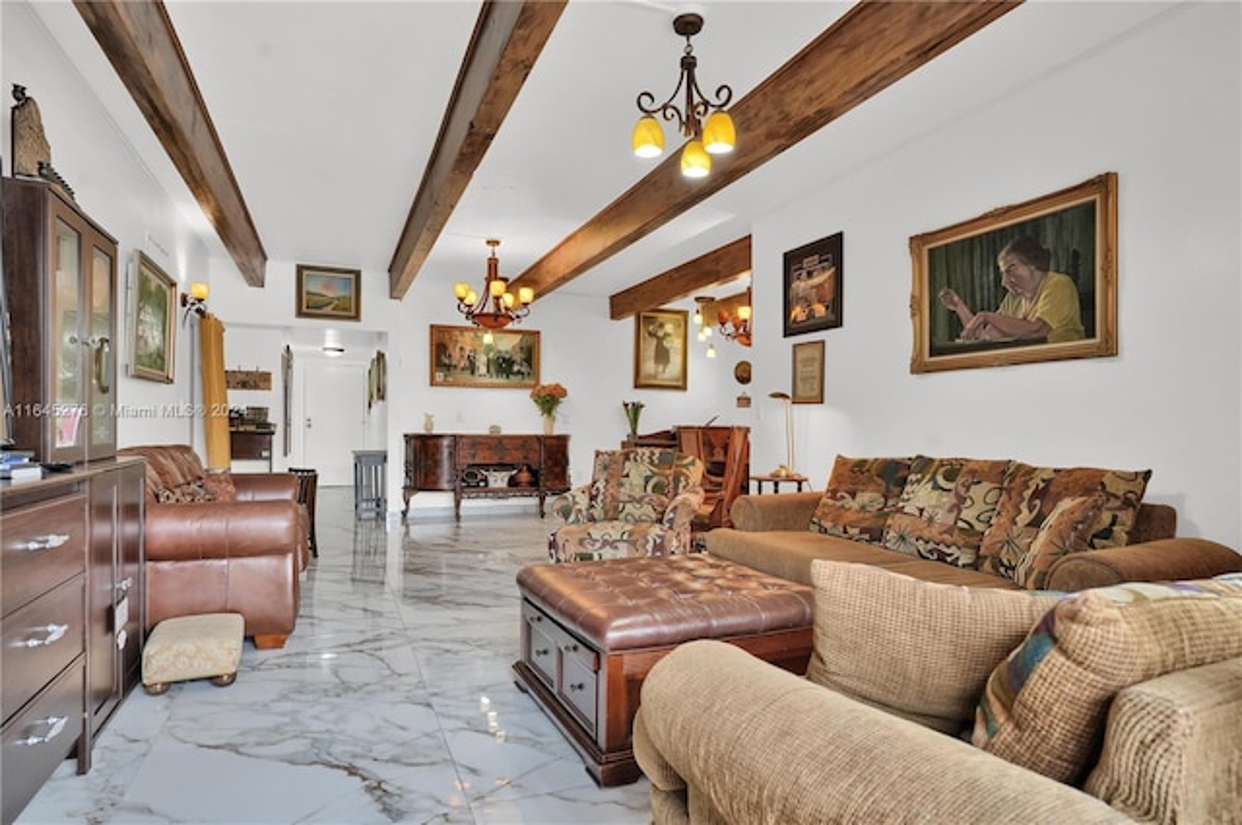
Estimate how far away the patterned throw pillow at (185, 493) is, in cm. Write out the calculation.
Endpoints: (154, 494), (213, 491)
Physical size ~ 29.0 cm
Size in pixels = sqrt((213 - 154)**2 + (494 - 491)**2) = 59 px
Focal length ~ 720 px
Depth = focal length * physical size / size in pixels = 720 * 29.0 / 59 = 353.9 cm
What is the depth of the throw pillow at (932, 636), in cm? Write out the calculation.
Endpoints: (811, 564), (1055, 603)
Physical size ~ 36.5 cm
Size in pixels = sqrt((1055 - 811)**2 + (603 - 564)**2) = 247 px
Depth = focal length * physical size / size in pixels = 720 * 36.5 / 247 = 106.4 cm
